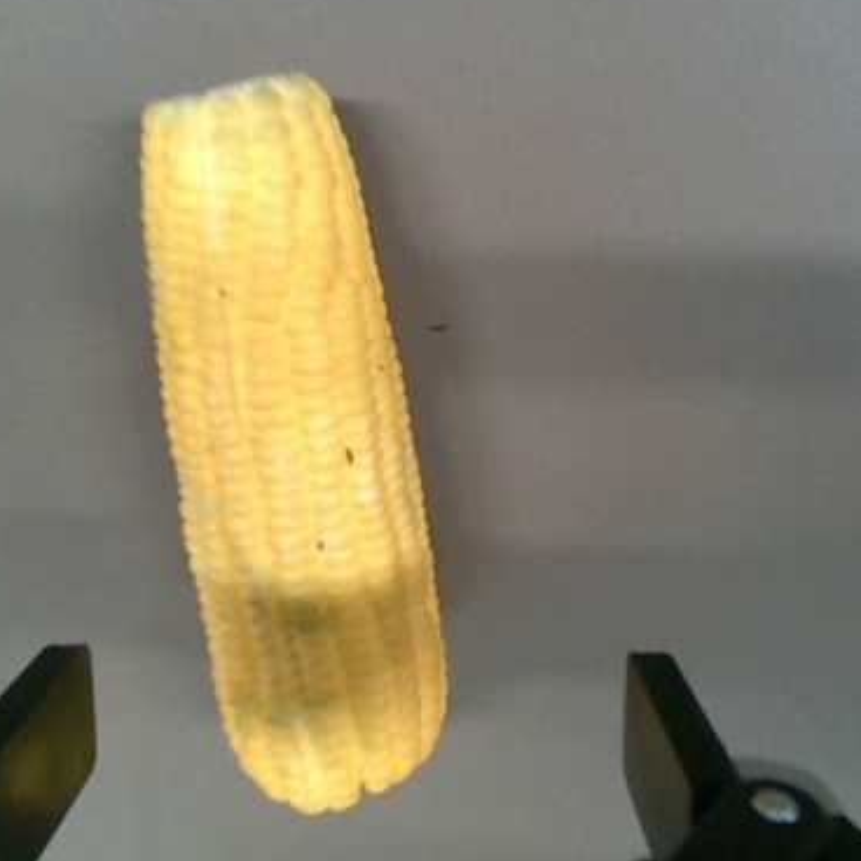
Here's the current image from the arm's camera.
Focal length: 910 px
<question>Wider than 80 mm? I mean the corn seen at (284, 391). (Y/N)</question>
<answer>N</answer>
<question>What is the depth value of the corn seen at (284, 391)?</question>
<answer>0.163 m</answer>
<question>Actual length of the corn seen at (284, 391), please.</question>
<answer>0.146 m</answer>
